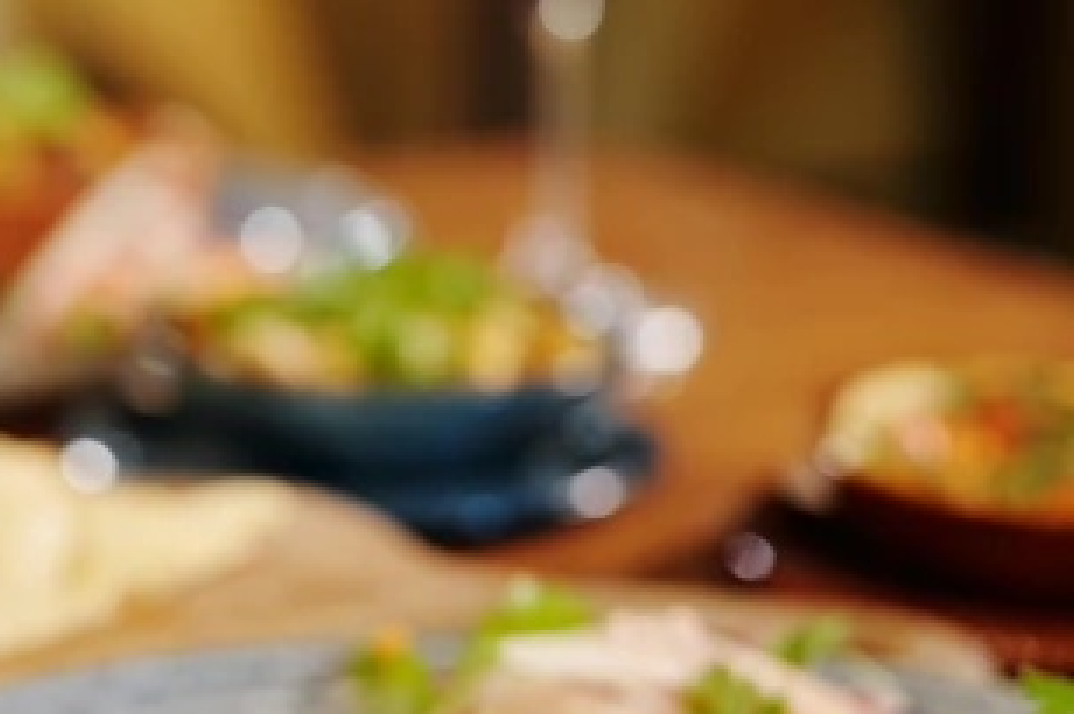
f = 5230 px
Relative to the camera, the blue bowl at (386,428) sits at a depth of 4.2 feet.
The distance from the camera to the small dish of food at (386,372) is 4.3 feet.
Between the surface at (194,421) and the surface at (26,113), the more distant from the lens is the surface at (26,113).
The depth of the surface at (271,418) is 4.2 feet.
